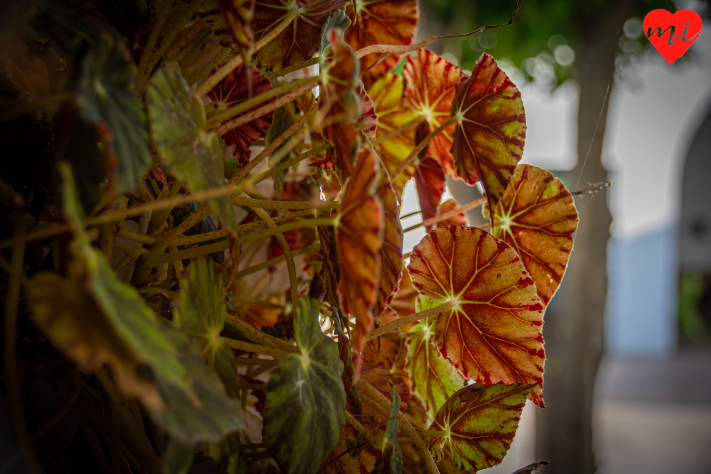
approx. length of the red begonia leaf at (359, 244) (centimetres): 9
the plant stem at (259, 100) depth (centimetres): 25
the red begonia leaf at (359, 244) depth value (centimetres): 23
